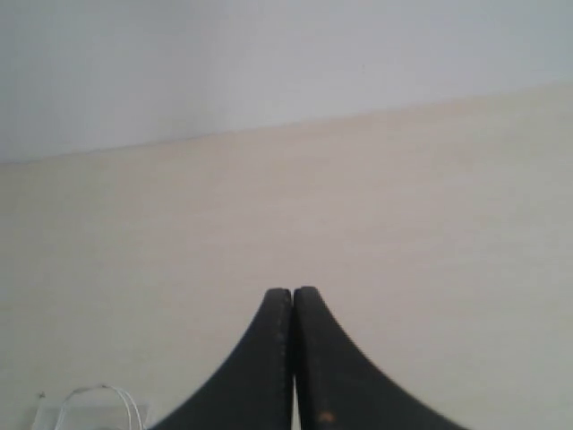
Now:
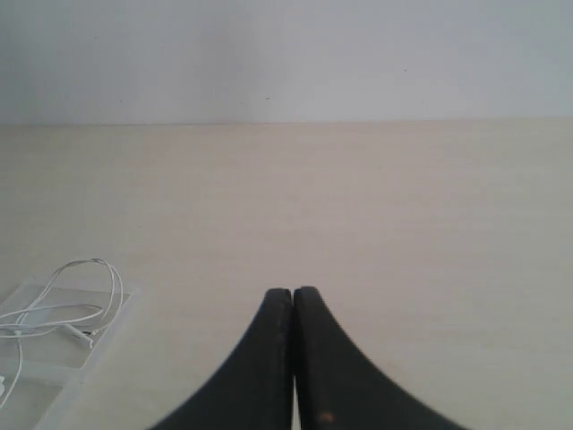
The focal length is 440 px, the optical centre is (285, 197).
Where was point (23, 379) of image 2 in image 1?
out of view
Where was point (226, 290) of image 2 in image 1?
hidden
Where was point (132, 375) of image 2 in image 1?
out of view
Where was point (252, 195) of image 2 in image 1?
[236, 250]
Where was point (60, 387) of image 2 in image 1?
out of view
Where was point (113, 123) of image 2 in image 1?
[64, 160]
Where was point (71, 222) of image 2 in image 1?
[60, 316]
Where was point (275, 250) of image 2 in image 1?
hidden
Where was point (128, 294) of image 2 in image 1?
[144, 405]
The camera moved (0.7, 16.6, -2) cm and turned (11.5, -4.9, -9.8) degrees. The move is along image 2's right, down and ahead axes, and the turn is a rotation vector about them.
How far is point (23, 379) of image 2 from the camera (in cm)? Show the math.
Same point in image 1: out of view, so can't triangulate
Depth by eye ≈ 33.4 cm
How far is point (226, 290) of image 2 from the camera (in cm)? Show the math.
Same point in image 1: hidden, so can't triangulate
Depth by eye ≈ 39.9 cm
